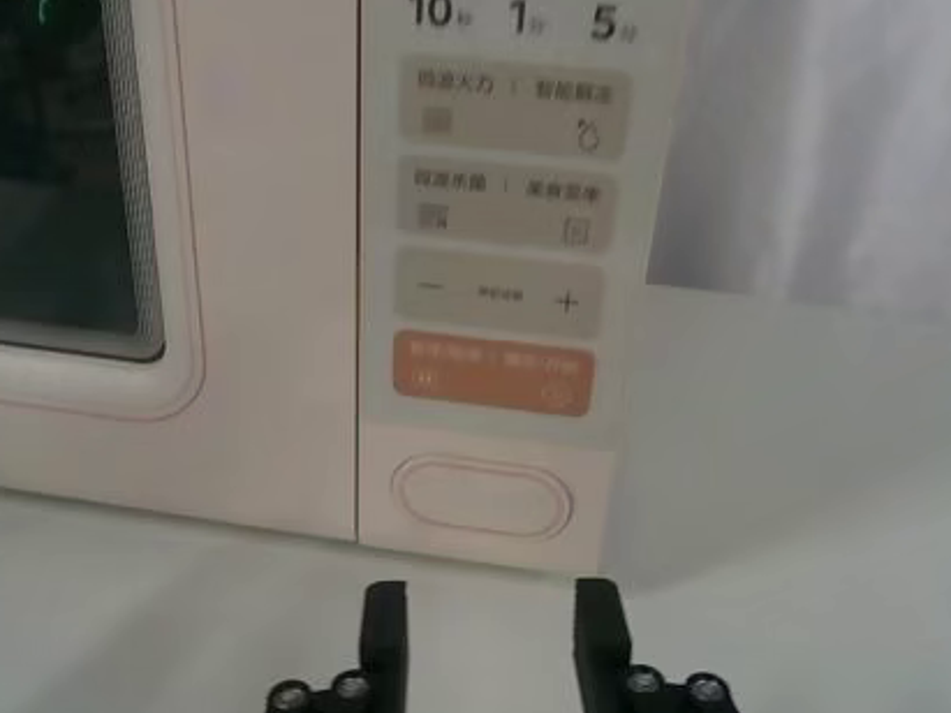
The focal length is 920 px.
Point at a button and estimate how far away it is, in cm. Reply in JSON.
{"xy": [466, 494], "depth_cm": 29.0}
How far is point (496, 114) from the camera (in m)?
0.232
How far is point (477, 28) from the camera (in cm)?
22.3
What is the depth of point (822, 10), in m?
0.516
